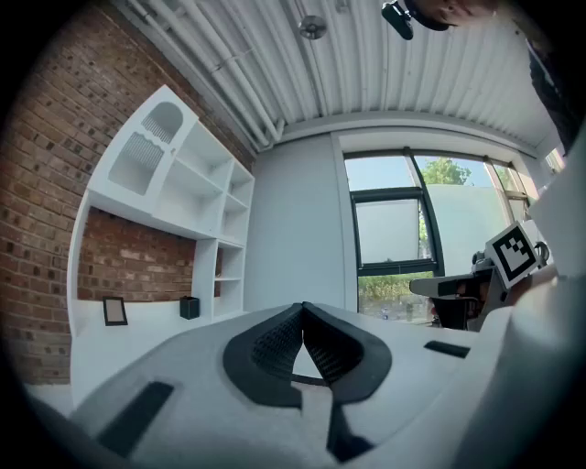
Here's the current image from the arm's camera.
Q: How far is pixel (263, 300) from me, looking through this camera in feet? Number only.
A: 4.0
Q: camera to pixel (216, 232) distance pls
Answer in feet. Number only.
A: 2.6
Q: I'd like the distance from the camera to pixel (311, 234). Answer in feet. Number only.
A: 4.1
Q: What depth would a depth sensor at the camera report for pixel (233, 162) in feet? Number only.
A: 3.1
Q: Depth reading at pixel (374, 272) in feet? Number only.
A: 3.9
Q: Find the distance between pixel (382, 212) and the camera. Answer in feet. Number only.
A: 4.6
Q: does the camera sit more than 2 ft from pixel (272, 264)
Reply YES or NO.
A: YES
